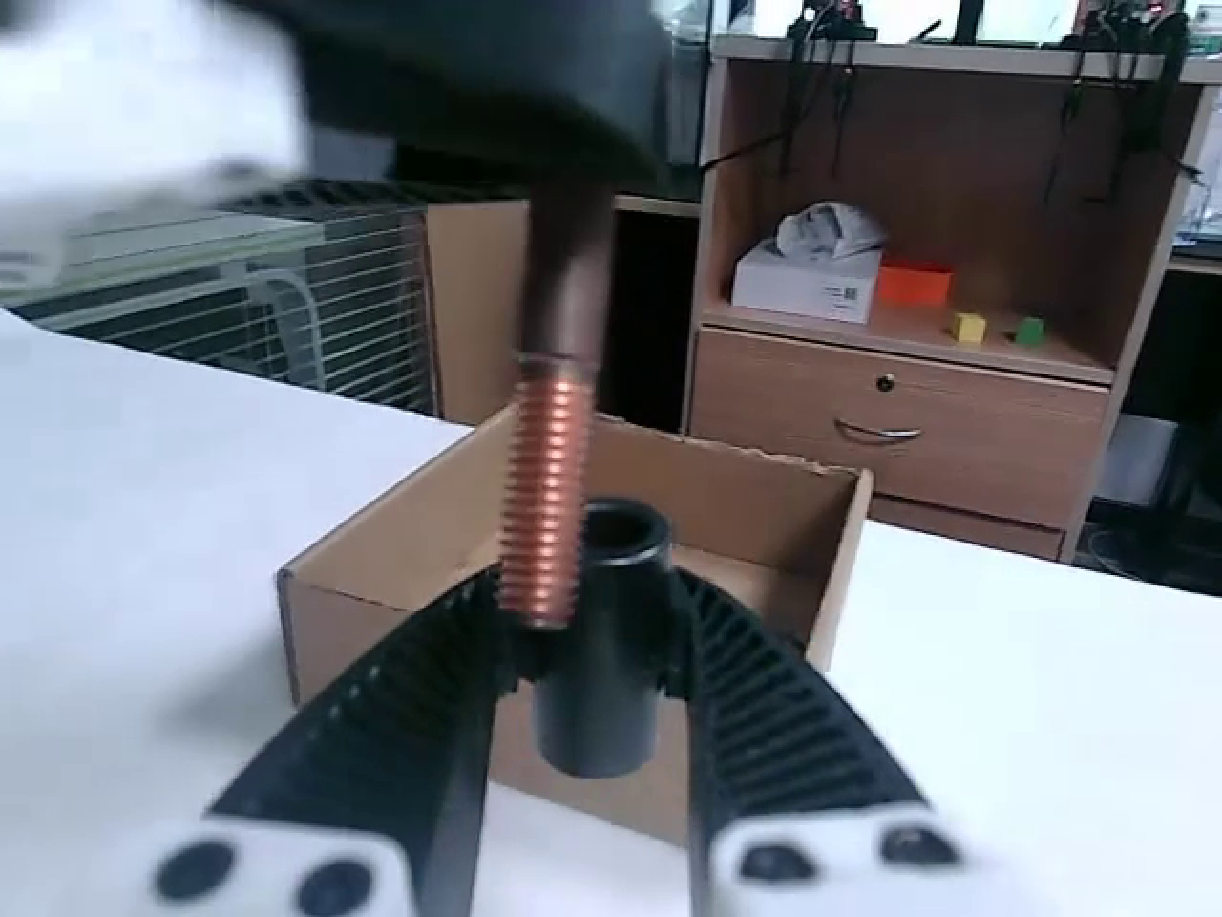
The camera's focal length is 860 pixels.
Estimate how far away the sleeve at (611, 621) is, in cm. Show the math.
Actual size ≈ 4.3 cm
Opposite edges: (579, 778), (637, 501)
Size in the image = sqrt((637 - 579)^2 + (778 - 501)^2) = 283 px
Depth = focal length * actual size / size in the image = 860 * 4.3 / 283 = 13.1 cm
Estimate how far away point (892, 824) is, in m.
0.079
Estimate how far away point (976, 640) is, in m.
0.322
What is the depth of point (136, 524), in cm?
35.9
